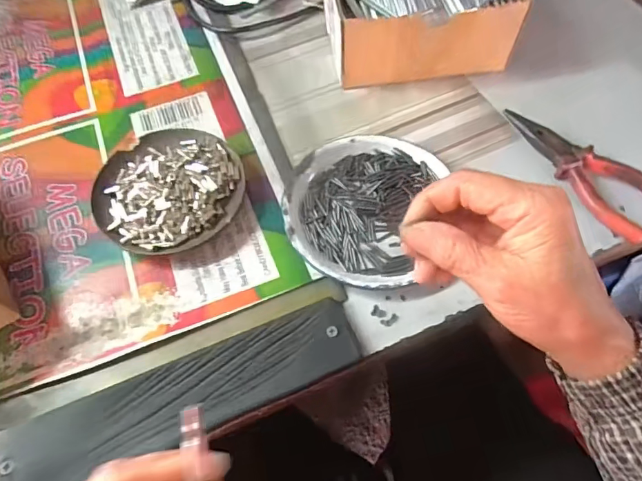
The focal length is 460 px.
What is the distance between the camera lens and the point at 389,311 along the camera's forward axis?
1.067 ft

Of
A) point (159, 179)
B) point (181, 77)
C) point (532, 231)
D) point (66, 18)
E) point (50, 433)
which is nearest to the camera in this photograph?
point (532, 231)

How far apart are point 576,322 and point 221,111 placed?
327mm

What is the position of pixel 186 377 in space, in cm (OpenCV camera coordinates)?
(-8.7, 8.9, 30.0)

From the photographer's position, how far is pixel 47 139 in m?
0.404

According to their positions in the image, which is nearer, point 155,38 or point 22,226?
point 22,226

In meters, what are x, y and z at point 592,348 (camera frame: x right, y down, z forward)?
(0.133, 0.053, 0.226)

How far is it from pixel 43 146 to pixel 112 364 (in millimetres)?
214

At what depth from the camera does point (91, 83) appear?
1.433 feet

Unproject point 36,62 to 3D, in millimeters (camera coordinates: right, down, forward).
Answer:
(-280, -175, 454)

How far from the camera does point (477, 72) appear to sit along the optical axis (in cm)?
43.1

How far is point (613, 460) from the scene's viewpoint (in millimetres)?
250

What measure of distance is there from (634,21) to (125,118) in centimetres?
49.8

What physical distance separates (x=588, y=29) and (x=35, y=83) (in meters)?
0.533

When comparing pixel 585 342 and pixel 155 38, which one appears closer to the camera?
pixel 585 342

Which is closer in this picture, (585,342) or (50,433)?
(585,342)

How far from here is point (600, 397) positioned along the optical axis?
0.783ft

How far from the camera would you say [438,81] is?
0.433 metres

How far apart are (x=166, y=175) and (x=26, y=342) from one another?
0.493 feet

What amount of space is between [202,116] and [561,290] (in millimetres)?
324

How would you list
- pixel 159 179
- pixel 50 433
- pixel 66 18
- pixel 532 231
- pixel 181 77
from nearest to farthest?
pixel 532 231, pixel 50 433, pixel 159 179, pixel 181 77, pixel 66 18

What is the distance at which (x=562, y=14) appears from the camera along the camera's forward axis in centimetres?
45.4

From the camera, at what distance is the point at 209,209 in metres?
0.347
